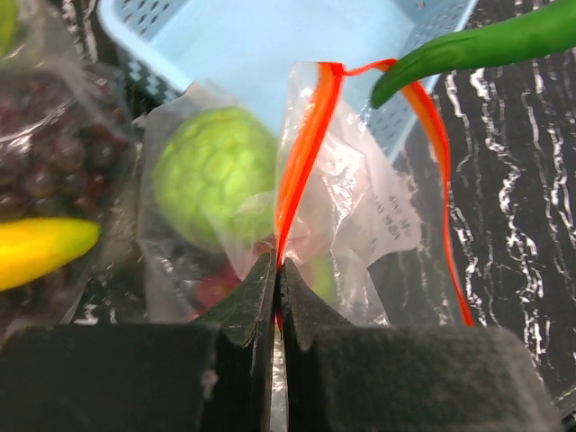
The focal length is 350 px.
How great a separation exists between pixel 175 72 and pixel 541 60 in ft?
1.77

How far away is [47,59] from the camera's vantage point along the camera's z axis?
19.8cm

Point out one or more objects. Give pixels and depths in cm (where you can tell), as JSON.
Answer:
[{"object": "yellow banana", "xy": [40, 252], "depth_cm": 18.0}, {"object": "zip-top bag", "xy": [360, 216]}, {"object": "light-blue basket", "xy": [270, 45], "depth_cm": 32.6}, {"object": "bumpy lime-green ball", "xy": [211, 175]}]

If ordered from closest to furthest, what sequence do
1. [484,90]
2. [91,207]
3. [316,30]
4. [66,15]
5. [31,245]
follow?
[31,245] → [91,207] → [66,15] → [316,30] → [484,90]

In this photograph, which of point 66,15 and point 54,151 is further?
point 66,15

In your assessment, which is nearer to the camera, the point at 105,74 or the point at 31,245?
the point at 31,245

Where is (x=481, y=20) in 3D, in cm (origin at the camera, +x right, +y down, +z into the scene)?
(26.1, -25.8, 45.3)

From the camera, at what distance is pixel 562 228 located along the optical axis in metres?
0.48

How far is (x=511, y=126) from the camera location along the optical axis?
1.499 feet

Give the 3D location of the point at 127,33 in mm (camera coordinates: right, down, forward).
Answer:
(-89, -107, 202)

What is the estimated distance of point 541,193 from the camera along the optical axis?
469 millimetres

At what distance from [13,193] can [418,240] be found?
341 mm

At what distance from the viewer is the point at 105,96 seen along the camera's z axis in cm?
20.7

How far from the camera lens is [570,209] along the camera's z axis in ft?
1.61

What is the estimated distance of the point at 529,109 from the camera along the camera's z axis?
0.48 metres

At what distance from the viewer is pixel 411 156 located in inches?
15.08

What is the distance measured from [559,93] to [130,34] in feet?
1.92

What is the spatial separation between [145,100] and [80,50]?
0.06m
